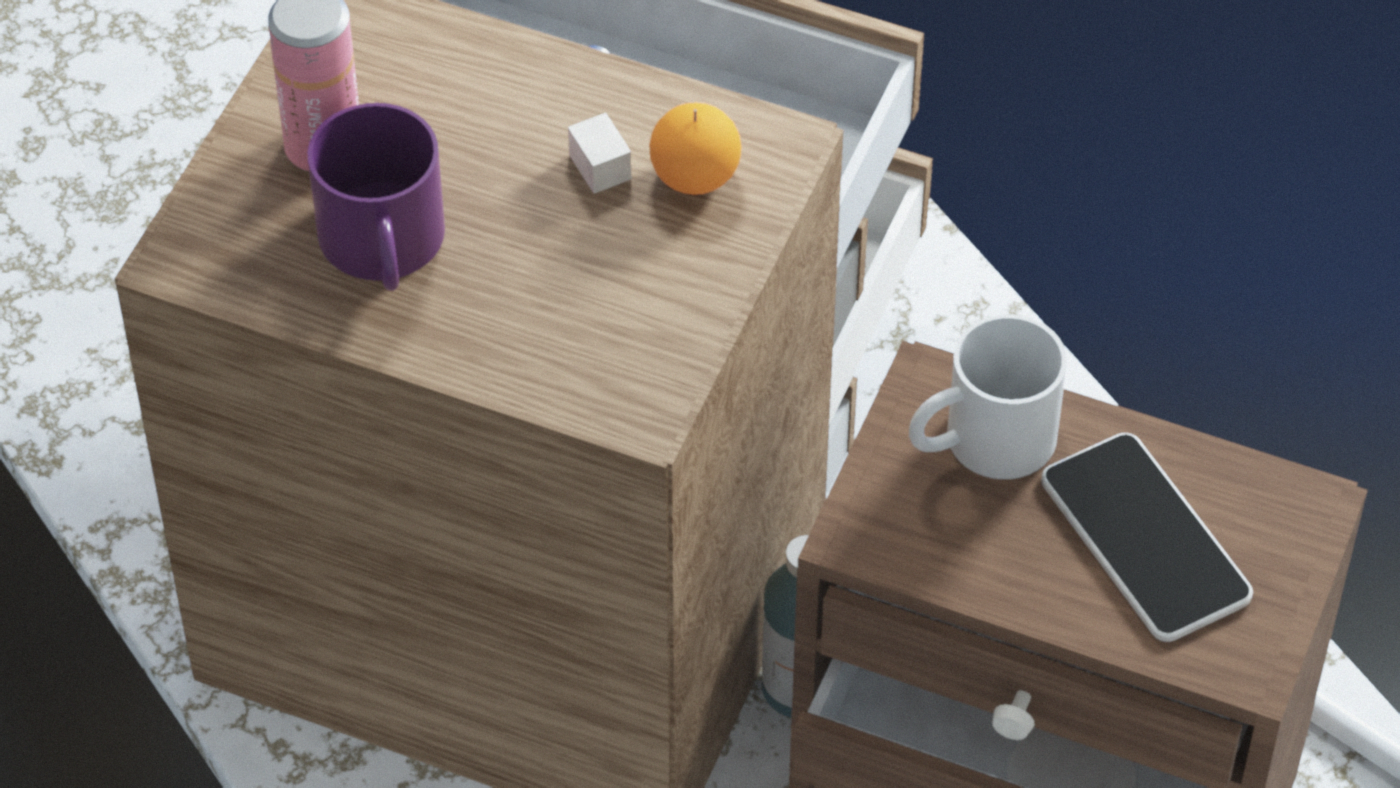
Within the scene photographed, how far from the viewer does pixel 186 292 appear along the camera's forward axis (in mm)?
2470

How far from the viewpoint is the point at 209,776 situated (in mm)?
3846

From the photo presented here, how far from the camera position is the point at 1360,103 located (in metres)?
4.40

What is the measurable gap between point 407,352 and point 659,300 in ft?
0.56

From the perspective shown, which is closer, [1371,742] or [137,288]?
[137,288]

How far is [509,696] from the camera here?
268.8 cm

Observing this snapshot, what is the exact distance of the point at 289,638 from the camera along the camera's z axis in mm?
2751

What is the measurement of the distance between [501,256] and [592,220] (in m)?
0.07

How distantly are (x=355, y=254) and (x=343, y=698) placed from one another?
18.16 inches

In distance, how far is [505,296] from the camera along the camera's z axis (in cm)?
246.8

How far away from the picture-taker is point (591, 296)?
246.8 centimetres

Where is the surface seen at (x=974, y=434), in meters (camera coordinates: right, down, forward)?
(0.183, 0.027, 2.495)

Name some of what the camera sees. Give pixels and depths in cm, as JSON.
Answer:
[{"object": "block", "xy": [599, 153], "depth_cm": 250.5}]

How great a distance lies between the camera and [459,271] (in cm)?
248.1

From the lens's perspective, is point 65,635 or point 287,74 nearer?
point 287,74

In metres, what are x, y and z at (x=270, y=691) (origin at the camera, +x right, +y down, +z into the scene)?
(-0.324, 0.224, 2.826)

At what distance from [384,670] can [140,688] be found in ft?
4.05

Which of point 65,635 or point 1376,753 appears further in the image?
point 65,635
